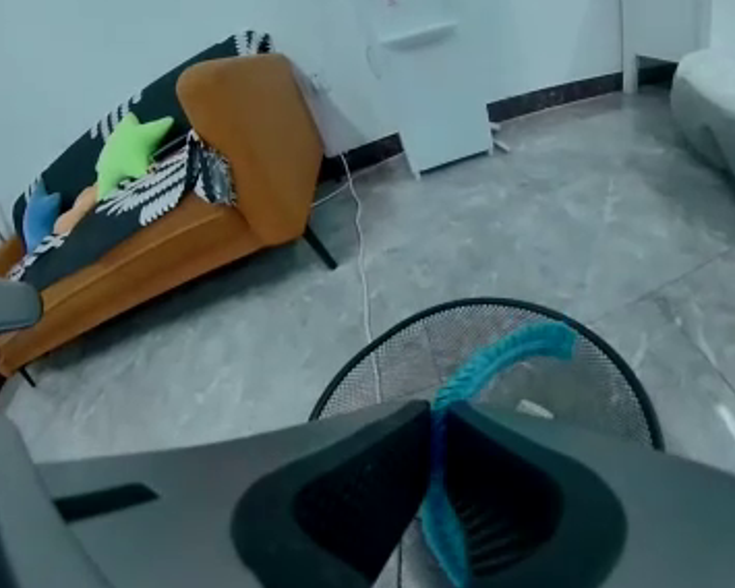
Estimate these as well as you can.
A string stretched from the spot at pixel [518, 19] to the spot at pixel [709, 413] would measure 132.5 cm.
The z-distance from the camera to the spot at pixel [709, 413] is 25.8 cm.
For the spot at pixel [636, 303] versus the spot at pixel [518, 19], closer to the camera is the spot at pixel [636, 303].
A straight line from the spot at pixel [371, 220] to the spot at pixel [464, 174] would be 32.8 cm long.
The straight-line distance between the spot at pixel [522, 286] and the spot at pixel [636, 303] is 20.9 cm.
Of the spot at pixel [464, 174] and the spot at pixel [522, 286], nearest the camera position is the spot at pixel [522, 286].
